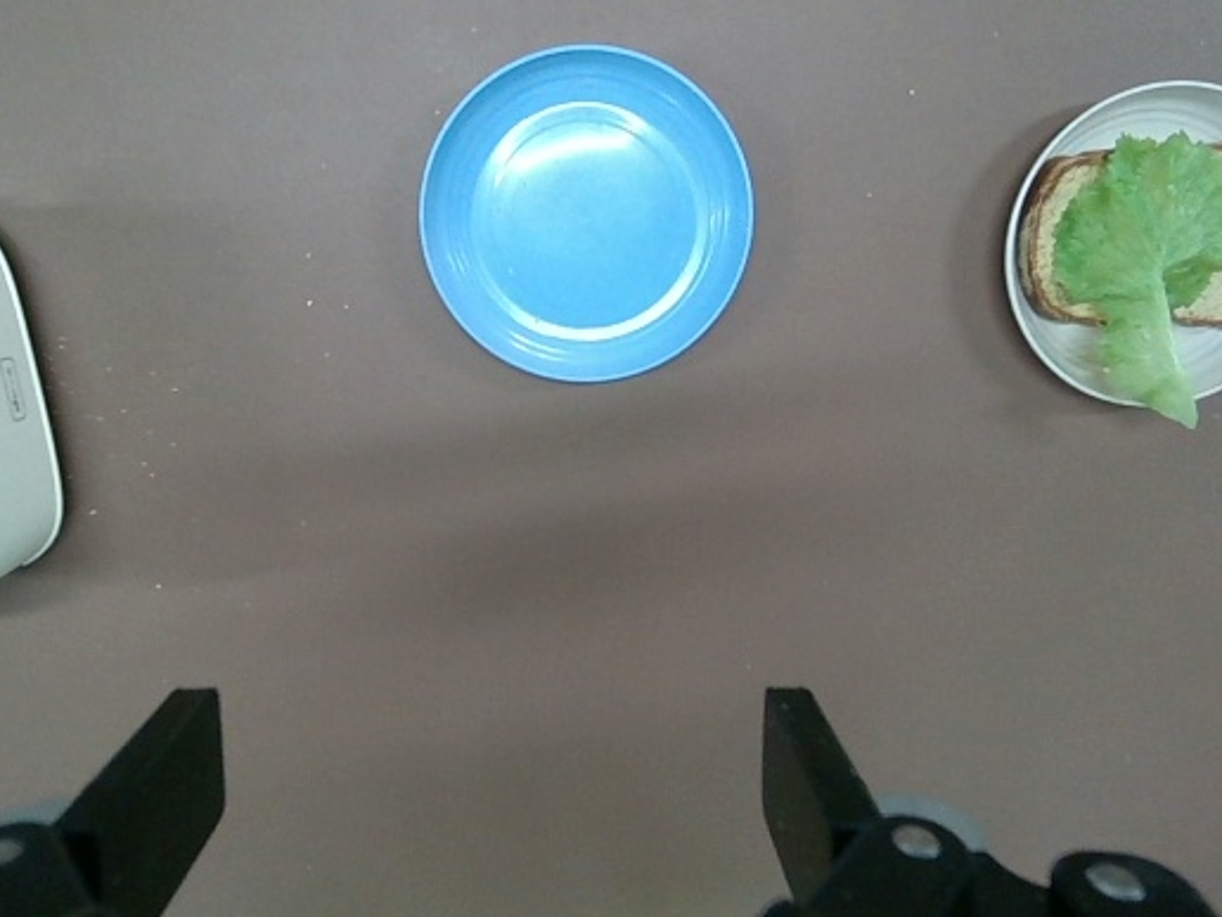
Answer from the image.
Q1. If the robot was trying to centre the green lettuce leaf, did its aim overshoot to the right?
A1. no

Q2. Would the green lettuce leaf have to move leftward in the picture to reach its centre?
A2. yes

